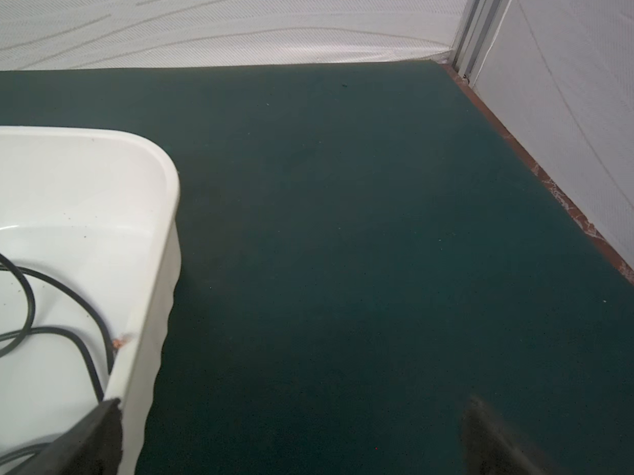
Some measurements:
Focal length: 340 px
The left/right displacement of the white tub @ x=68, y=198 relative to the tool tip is 14.2cm left.
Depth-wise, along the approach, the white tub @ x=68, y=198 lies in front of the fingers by 14.5cm.
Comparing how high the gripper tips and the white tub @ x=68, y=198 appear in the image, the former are lower.
